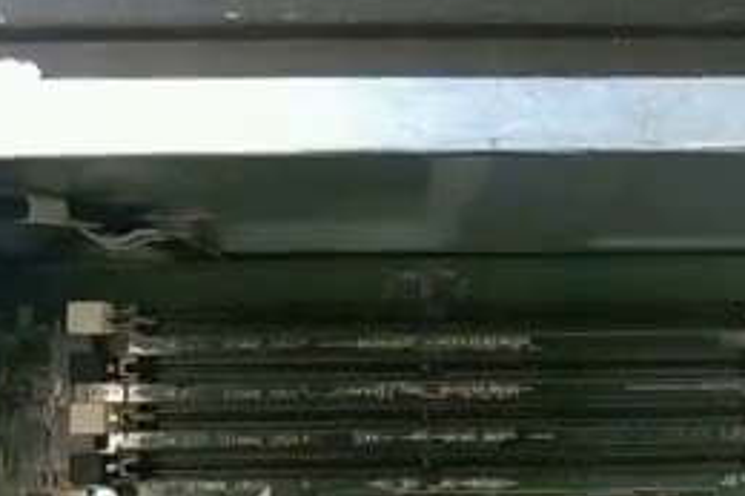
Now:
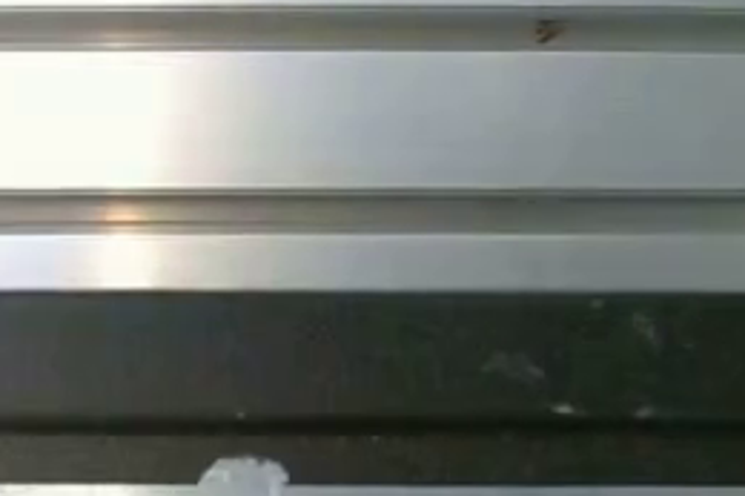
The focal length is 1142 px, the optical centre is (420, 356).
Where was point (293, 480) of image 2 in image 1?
[45, 75]
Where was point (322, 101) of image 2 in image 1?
out of view
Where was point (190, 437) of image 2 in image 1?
out of view
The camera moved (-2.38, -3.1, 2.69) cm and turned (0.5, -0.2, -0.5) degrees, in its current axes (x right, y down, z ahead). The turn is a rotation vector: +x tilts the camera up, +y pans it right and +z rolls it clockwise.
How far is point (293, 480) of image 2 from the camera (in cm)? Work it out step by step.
Same point in image 1: (45, 75)
Lens distortion: small
Corrected for the turn = (45, 75) rotated by (-0.5, 0.2, 0.5) degrees = (53, 83)
Shift in y = 83 - 480 = -397 px
Pixels from centre = 83 - 356 = -273 px
Depth = (focal length * move down - pixels from centre * move ahead) / shift = (1142 * (-3.1) - (-273) * 2.69) / (-397) = (-3540.2 - (-734.37)) / (-397) = -2805.83 / (-397) = 7.1 cm
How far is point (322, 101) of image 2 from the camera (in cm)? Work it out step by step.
Same point in image 1: out of view, so can't triangulate
Depth by eye: about 24.7 cm
